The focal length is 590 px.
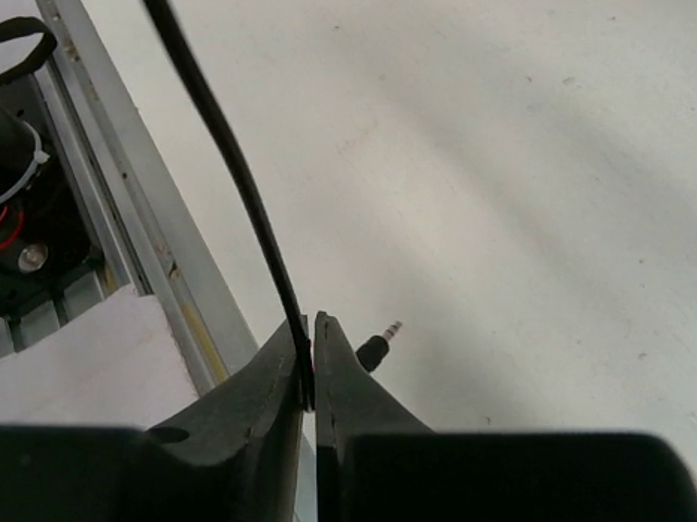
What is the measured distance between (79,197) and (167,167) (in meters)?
0.060

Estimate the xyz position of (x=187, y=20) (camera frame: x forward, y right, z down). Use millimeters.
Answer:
(403, -112, -167)

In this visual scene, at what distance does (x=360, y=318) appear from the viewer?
0.272m

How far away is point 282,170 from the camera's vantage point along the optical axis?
0.322m

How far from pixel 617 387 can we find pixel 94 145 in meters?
0.339

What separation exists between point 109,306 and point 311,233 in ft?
0.389

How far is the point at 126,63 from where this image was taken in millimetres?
401

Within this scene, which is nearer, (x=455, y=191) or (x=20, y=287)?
(x=455, y=191)

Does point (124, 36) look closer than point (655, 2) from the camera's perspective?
No

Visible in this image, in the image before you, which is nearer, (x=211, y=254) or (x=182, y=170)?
(x=211, y=254)

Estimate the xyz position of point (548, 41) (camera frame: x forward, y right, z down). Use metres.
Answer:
(0.312, 0.106, -0.117)

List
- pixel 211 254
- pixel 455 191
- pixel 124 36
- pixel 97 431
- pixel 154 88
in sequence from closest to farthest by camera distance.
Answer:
pixel 97 431 → pixel 455 191 → pixel 211 254 → pixel 154 88 → pixel 124 36

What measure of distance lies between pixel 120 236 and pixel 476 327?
213 mm

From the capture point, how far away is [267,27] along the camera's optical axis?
1.237 ft

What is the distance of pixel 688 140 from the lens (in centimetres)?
26.6

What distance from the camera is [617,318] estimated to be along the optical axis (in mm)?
241

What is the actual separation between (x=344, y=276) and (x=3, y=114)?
228mm

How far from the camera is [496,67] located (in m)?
0.313

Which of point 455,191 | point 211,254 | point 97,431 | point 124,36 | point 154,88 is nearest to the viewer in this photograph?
point 97,431

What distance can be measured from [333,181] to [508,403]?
0.143 metres

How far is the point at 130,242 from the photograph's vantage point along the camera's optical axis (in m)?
0.339

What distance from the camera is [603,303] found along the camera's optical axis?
0.804 feet

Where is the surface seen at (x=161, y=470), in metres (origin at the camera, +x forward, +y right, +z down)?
(0.038, -0.012, 0.014)
